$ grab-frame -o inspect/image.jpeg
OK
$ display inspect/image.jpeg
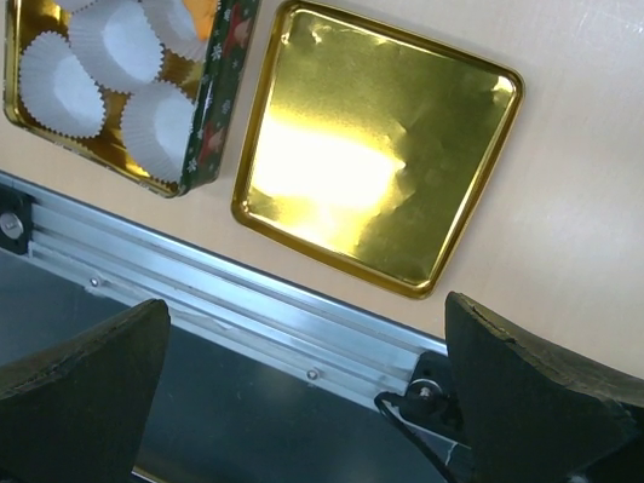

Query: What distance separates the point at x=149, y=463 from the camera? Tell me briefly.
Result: Roughly 54.9 centimetres from the viewpoint.
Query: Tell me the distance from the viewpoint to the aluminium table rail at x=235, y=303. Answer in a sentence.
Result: That's 43.5 centimetres.
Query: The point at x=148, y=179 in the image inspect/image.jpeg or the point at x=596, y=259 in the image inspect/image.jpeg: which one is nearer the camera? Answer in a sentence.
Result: The nearer one is the point at x=596, y=259 in the image inspect/image.jpeg.
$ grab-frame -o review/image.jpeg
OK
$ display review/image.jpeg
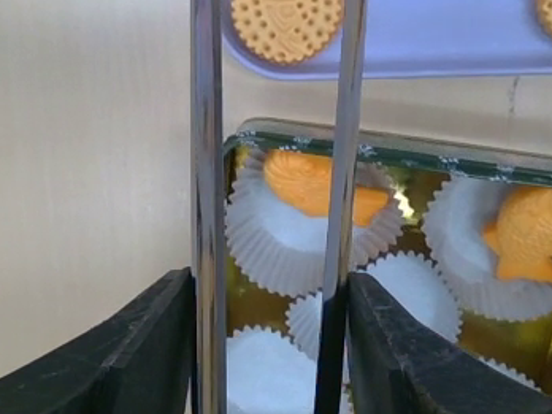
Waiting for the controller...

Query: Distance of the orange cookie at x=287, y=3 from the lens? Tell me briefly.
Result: 26.3 centimetres, roughly.
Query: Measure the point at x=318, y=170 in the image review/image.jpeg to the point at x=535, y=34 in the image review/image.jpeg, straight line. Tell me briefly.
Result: 11.3 centimetres or so.
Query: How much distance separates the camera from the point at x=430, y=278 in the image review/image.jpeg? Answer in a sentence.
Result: Its depth is about 27.9 centimetres.
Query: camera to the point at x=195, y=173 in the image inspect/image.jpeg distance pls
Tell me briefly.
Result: 35.8 centimetres from the camera.
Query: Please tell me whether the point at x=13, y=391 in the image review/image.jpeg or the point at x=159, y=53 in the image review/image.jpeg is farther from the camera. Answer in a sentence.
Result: That's the point at x=159, y=53 in the image review/image.jpeg.
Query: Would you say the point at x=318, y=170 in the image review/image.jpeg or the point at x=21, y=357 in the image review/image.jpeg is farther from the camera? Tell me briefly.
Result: the point at x=21, y=357 in the image review/image.jpeg
